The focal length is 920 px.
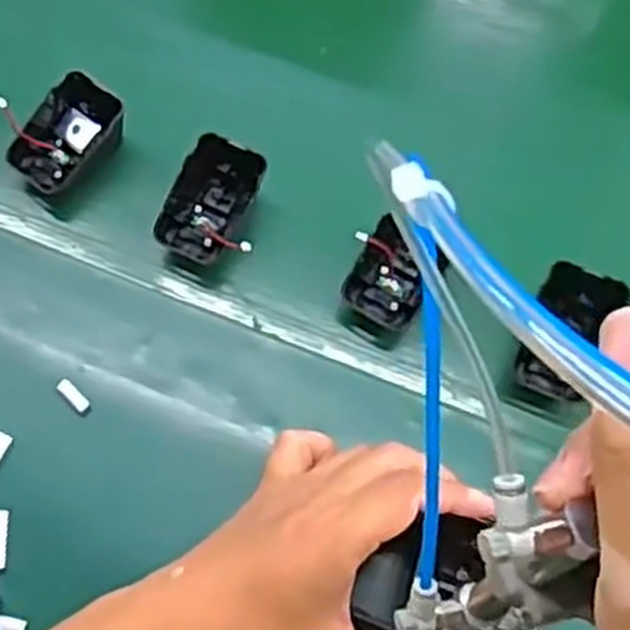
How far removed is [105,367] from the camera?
0.491 m

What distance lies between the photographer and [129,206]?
544mm

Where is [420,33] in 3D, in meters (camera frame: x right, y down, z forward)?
(0.092, -0.251, 0.828)

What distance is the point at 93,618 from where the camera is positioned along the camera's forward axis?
395mm

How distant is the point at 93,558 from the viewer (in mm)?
450

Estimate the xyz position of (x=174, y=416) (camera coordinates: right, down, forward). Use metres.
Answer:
(-0.075, 0.053, 0.481)

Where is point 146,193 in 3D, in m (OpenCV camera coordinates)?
(-0.102, -0.073, 0.545)

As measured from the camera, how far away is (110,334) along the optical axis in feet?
1.652

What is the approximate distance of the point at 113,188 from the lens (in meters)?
0.547

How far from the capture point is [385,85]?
2.807 ft

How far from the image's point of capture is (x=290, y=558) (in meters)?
0.394

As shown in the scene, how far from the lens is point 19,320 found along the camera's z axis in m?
0.497
